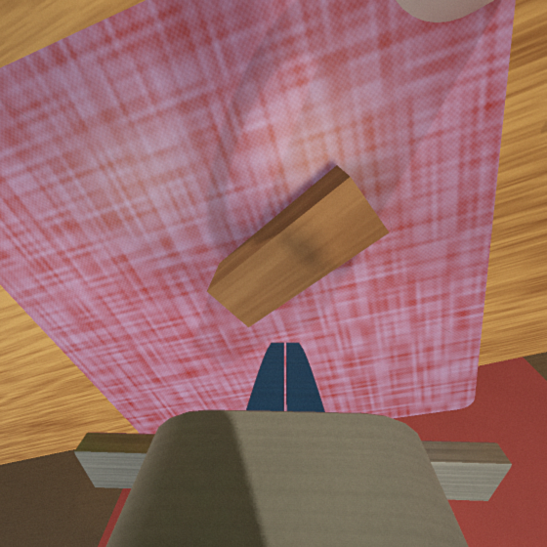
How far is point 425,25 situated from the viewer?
4.93 inches

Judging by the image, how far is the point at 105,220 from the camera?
7.00 inches

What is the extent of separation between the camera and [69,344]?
23.7 centimetres

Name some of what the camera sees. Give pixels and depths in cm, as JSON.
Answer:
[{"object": "block", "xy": [297, 248], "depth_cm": 14.4}]

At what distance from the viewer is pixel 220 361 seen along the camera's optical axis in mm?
242

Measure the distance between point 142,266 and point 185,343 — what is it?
78 millimetres

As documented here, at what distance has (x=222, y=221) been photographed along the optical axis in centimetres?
17.6

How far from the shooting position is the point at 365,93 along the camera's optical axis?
139 millimetres

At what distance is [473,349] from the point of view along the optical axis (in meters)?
0.224

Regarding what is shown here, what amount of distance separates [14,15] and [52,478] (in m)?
2.671

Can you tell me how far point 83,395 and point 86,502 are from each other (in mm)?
2651

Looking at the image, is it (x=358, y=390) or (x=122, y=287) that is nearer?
(x=122, y=287)

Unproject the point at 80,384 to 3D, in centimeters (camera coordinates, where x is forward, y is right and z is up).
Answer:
(26.4, -19.0, -10.9)

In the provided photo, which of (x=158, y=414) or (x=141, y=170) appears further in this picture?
(x=158, y=414)

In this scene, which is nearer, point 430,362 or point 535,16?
point 535,16

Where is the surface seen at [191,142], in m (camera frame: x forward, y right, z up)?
(0.153, -0.046, 0.075)

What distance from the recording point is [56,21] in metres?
0.129

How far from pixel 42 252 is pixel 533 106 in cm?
31.3
